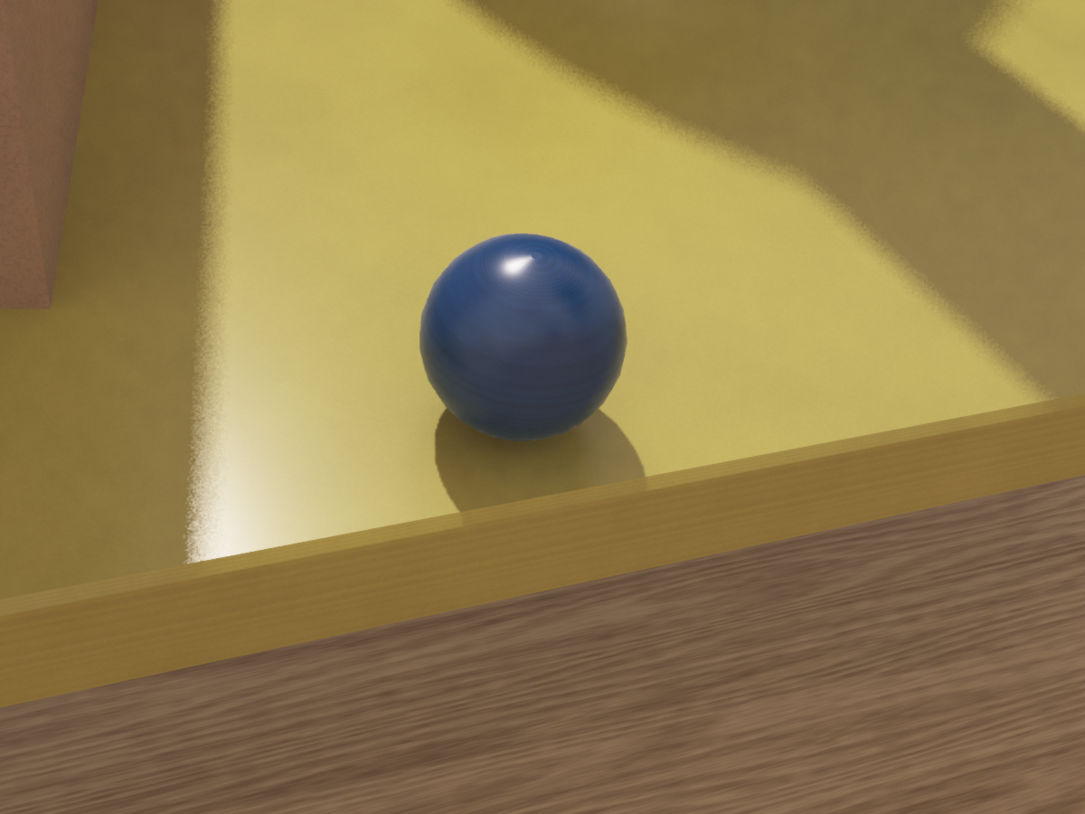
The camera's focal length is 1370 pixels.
The photo places the ball located at (x=523, y=336) at a depth of 24 cm.
In this photo, of pixel (x=423, y=533) and pixel (x=958, y=360), the more distant one is pixel (x=958, y=360).
As far as I can tell, pixel (x=436, y=315) is 25 cm from the camera.
The depth of pixel (x=117, y=248) is 30 cm.
